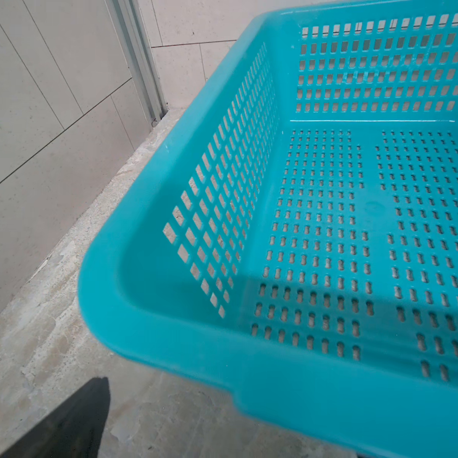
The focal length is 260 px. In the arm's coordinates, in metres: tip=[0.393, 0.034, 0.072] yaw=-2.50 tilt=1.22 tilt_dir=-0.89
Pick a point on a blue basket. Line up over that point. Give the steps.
Blue basket: at (347, 255)
Going straight down, the gripper lands at: (231, 385)
Offset right in the image: about 0.081 m
Offset up in the image: about 0.093 m
Image right, in the arm's axes = (cos(yaw), sin(yaw)) = (cos(-2.50), sin(-2.50)) = (-0.801, -0.598)
Image up, in the arm's axes = (-sin(yaw), cos(yaw)) = (0.598, -0.801)
Move = offset right * image right + offset up * image up = 0.081 * (-0.801, -0.598) + 0.093 * (0.598, -0.801) = (-0.009, -0.123) m
New position = tip + move = (0.393, 0.034) + (-0.009, -0.123) = (0.384, -0.089) m
Distance to move = sqrt((-0.009)^2 + (-0.123)^2) = 0.123 m
Lined up before the move (within 0.02 m)? 0.123 >= 0.02, so no
